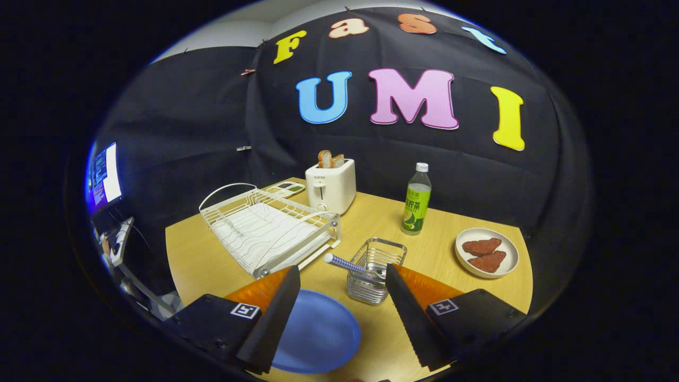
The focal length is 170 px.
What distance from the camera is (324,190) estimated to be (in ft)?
1.612

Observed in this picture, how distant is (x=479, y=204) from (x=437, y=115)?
0.424 meters

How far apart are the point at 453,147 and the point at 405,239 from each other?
415 millimetres

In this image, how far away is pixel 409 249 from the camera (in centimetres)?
38.4

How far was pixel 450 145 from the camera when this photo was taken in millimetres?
516

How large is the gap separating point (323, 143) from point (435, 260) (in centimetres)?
68.8

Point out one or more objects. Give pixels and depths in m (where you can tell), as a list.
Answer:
- white dish rack (265,228): 0.456 m
- tabletop (456,275): 0.275 m
- wire basket (376,270)
- spoon (347,265): 0.205 m
- blue plate (319,333)

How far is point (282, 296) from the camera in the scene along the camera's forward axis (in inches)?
3.57

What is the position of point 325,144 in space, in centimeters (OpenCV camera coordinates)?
(-8.6, -28.2, 75.2)

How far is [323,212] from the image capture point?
0.399 m

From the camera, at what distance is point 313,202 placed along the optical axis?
1.706 ft

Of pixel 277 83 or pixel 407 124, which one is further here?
pixel 277 83

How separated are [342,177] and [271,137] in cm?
65.7

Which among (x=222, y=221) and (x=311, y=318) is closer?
(x=311, y=318)

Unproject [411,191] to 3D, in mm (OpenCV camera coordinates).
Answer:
(162, -19, 398)

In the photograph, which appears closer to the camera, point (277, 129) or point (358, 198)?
point (358, 198)

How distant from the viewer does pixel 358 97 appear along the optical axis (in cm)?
58.4

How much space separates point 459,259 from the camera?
1.004ft
